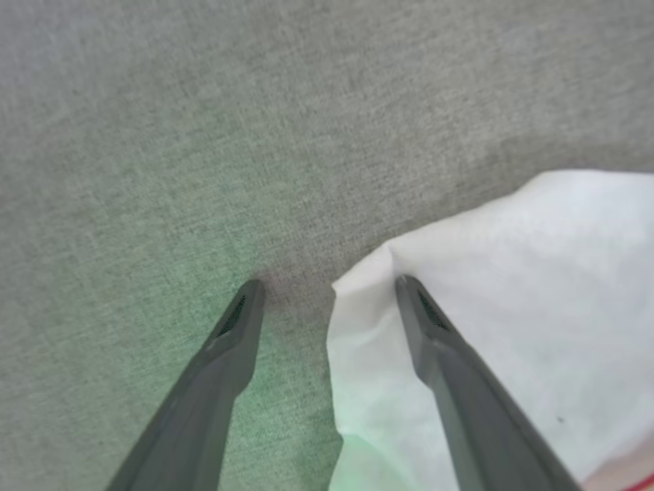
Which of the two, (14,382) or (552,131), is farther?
(14,382)

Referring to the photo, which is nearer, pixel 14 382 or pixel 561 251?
pixel 561 251

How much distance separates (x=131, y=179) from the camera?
10.6 centimetres

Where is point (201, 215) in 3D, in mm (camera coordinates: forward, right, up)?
(107, -41, 10)

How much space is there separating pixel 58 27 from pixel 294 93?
7.8 centimetres

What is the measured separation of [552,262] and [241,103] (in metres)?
0.11

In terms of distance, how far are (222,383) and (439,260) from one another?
69 mm

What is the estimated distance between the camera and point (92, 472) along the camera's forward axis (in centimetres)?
13.3

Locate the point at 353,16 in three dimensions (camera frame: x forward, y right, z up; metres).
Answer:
(0.094, 0.008, 0.068)

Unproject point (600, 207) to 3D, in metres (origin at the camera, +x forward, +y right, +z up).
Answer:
(0.096, 0.083, 0.011)

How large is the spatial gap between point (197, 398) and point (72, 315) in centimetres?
8.2

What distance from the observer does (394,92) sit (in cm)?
9.8

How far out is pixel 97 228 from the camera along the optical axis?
109mm

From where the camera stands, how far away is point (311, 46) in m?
0.10

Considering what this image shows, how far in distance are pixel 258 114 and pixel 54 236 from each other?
0.266 ft

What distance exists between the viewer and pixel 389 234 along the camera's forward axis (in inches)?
4.18

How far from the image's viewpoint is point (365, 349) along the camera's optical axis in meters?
0.11

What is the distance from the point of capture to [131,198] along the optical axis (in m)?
0.11

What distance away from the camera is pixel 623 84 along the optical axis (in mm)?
95

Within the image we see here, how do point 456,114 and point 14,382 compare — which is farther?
point 14,382

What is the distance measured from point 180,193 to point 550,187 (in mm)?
115
